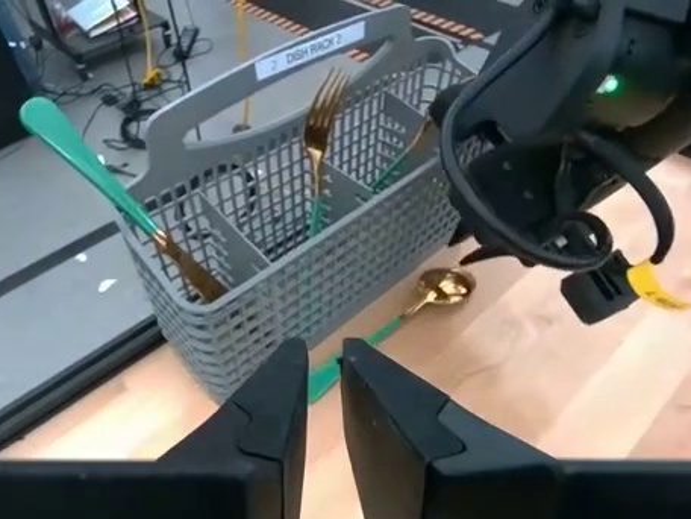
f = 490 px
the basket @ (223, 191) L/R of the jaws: left
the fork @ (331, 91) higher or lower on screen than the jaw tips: higher
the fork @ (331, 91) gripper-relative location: right: 2.4 cm / up: 6.1 cm / forward: 29.1 cm
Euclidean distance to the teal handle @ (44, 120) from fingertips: 23.5 cm
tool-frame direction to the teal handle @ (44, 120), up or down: up
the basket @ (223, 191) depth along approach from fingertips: 26.2 cm
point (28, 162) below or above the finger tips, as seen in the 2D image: above
